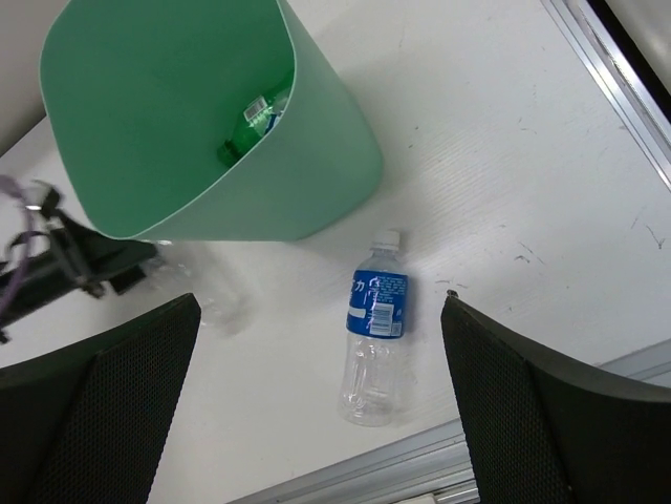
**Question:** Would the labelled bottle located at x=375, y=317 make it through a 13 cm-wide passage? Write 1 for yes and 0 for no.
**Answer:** 1

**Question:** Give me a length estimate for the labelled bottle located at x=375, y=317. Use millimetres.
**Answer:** 231 mm

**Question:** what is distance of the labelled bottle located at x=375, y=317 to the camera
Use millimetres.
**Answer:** 428 mm

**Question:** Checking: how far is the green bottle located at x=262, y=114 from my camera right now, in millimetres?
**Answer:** 480 mm

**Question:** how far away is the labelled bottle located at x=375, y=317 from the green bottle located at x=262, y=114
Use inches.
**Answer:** 10.5 in

